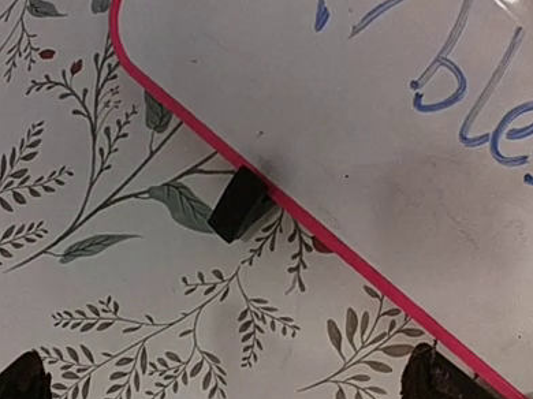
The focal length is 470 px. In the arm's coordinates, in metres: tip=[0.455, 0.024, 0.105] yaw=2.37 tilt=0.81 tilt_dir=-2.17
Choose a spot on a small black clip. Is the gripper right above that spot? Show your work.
Small black clip: at (246, 200)
Where the gripper would land: (267, 342)
Gap right in the picture ≈ -0.003 m
Gap up in the picture ≈ 0.054 m
Picture right, in the arm's axes = (cos(yaw), sin(yaw)) = (cos(2.37), sin(2.37)) = (-0.717, 0.697)
Picture up, in the arm's axes = (-sin(yaw), cos(yaw)) = (-0.697, -0.717)
Move = gap right × picture right + gap up × picture up = -0.003 × (-0.717, 0.697) + 0.054 × (-0.697, -0.717) = (-0.035, -0.041) m
New position = tip + move = (0.455, 0.024) + (-0.035, -0.041) = (0.420, -0.017) m
Length of the move = √((-0.035)² + (-0.041)²) = 0.054 m
Lined up (within 0.02 m)? 0.054 ≥ 0.02, so no
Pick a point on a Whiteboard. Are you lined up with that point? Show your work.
Whiteboard: at (395, 8)
Where the gripper would land: (267, 342)
Gap right in the picture ≈ 0.052 m
Gap up in the picture ≈ 0.097 m
Picture right, in the arm's axes = (cos(yaw), sin(yaw)) = (cos(2.37), sin(2.37)) = (-0.717, 0.697)
Picture up, in the arm's axes = (-sin(yaw), cos(yaw)) = (-0.697, -0.717)
Move = gap right × picture right + gap up × picture up = 0.052 × (-0.717, 0.697) + 0.097 × (-0.697, -0.717) = (-0.105, -0.033) m
New position = tip + move = (0.455, 0.024) + (-0.105, -0.033) = (0.350, -0.009) m
Length of the move = √((-0.105)² + (-0.033)²) = 0.110 m
Lined up (within 0.02 m)? 0.110 ≥ 0.02, so no
